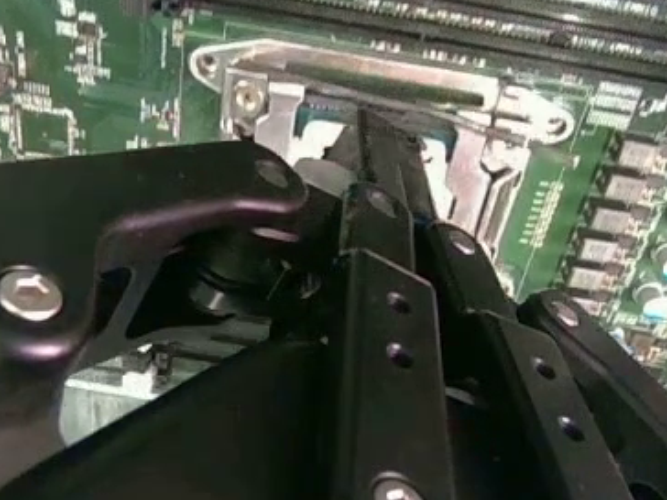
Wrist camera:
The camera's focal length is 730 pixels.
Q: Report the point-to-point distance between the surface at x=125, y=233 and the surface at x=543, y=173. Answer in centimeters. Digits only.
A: 14.5
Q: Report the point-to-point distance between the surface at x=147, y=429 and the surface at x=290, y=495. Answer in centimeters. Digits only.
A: 1.5
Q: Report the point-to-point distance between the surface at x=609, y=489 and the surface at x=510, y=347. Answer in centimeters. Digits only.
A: 2.3
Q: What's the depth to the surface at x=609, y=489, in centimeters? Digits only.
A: 7.9
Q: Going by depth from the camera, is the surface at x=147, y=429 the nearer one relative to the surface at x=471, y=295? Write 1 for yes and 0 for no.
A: 1
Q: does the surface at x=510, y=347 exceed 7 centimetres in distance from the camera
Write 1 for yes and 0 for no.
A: 1
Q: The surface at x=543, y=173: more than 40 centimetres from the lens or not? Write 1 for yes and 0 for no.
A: 0
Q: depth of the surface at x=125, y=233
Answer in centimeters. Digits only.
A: 8.7
